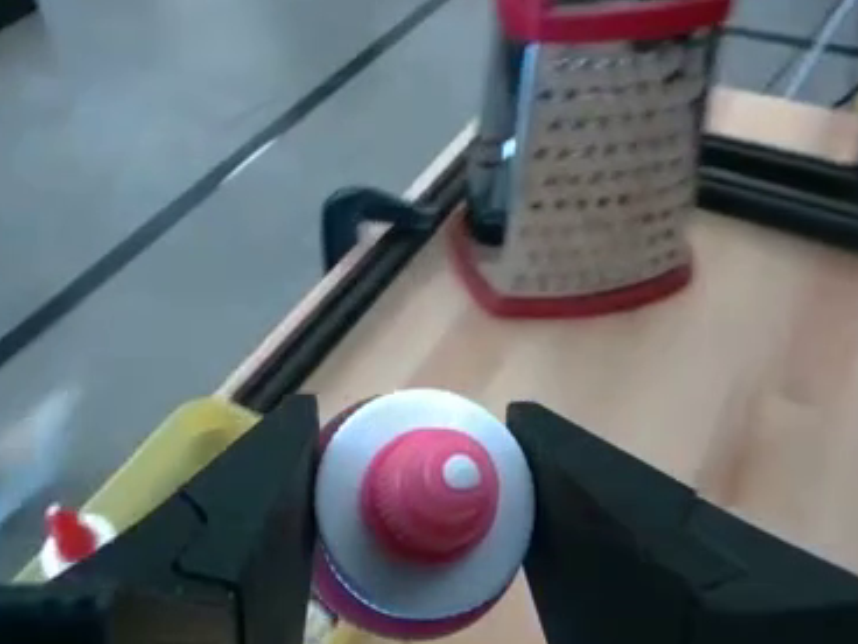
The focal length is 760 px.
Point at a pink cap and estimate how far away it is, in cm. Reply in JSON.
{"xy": [427, 493], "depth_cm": 8.2}
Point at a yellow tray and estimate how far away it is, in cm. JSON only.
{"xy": [211, 421], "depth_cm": 37.0}
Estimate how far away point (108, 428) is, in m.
1.508
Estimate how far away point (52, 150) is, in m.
2.306
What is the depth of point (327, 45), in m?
2.627
